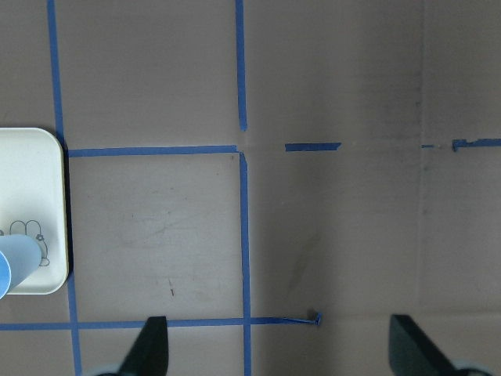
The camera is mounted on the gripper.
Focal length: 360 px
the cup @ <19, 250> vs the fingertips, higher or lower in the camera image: higher
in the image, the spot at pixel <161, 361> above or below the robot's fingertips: below
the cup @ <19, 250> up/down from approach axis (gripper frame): 1.8 in down
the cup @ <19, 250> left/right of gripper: left
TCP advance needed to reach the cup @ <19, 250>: 10.9 in
